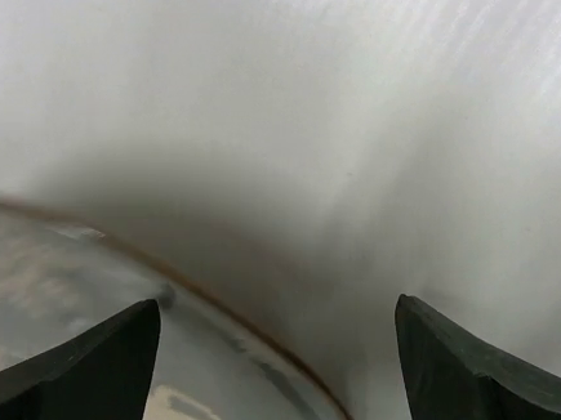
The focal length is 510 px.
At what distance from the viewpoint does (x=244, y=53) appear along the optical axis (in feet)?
0.48

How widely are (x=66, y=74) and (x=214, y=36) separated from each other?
2.23 inches

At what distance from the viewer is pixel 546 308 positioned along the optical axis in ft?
0.48

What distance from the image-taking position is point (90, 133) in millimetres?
178

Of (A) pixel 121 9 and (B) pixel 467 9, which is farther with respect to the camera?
(A) pixel 121 9

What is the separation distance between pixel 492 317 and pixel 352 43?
0.299 ft

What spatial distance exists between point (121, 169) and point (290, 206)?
0.06 m

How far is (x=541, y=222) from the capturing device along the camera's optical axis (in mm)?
137

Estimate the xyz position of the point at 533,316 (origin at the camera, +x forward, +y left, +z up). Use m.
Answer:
(0.149, -0.076, -0.032)

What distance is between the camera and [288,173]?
0.517 feet

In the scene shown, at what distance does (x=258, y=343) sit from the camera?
0.19 meters

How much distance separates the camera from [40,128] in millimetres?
185

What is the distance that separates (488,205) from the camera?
0.14m

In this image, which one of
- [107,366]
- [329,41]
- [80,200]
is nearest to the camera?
[107,366]

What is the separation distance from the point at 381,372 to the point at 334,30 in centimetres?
11.4

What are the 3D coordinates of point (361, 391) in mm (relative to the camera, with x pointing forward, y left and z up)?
(182, -30, -66)

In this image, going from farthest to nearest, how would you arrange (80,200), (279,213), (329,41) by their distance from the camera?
(80,200)
(279,213)
(329,41)

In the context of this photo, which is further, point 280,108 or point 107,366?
point 280,108

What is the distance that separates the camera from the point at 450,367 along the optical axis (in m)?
0.10

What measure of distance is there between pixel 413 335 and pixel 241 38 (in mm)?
93

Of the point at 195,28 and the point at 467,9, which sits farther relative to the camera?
the point at 195,28

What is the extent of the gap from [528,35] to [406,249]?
65mm

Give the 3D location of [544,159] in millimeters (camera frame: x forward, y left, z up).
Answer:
(130, -68, 13)
